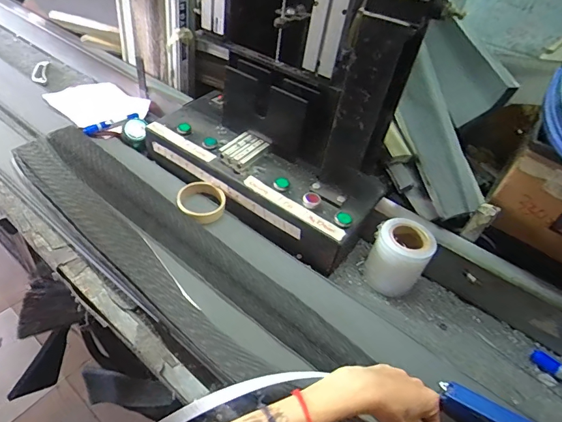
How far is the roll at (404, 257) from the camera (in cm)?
64.0
